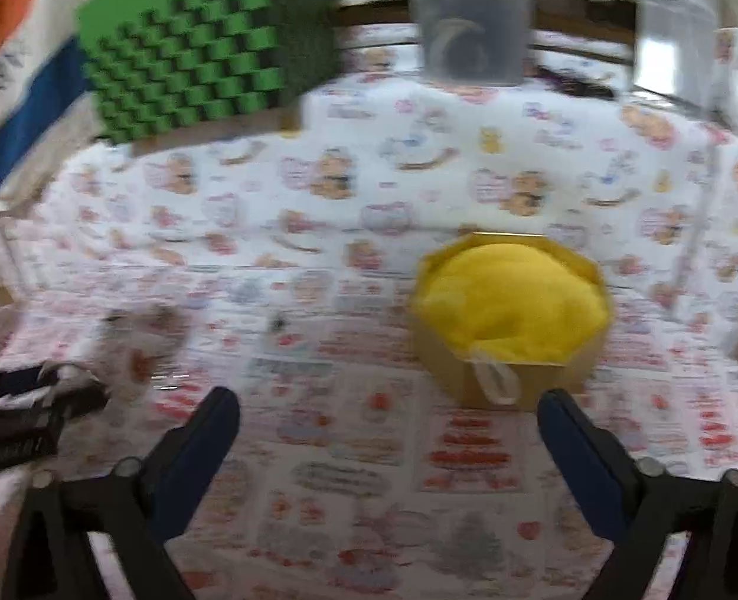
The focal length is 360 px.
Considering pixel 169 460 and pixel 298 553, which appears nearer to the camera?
pixel 169 460

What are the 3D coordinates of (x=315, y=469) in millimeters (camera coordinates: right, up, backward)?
(-27, -85, -166)

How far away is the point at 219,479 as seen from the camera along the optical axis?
0.163m

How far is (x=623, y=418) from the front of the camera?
157 millimetres

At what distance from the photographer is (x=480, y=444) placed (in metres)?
0.167

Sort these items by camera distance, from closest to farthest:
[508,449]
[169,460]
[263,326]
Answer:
[169,460] < [508,449] < [263,326]

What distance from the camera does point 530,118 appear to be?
0.593 ft

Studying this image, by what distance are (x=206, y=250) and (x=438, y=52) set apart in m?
0.253

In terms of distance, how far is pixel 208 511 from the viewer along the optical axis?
0.484ft

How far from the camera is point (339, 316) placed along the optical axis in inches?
9.87

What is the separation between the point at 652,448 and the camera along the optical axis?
0.463ft

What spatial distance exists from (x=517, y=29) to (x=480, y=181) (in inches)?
4.35

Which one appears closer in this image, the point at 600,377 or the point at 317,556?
the point at 317,556

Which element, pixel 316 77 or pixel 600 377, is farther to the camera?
pixel 316 77

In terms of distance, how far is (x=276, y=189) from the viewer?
0.249 m

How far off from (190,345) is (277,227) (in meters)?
0.112

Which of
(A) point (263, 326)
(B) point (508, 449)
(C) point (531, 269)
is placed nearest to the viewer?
(B) point (508, 449)

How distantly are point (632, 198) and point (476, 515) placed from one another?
0.721 ft

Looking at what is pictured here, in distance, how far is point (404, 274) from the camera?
0.276 metres

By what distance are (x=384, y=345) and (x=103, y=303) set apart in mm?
285

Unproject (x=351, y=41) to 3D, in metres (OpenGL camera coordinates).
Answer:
(-0.019, 0.228, -0.260)

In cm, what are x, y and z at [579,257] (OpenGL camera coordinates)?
(13.7, 2.7, -20.7)

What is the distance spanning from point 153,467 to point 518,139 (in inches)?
9.16
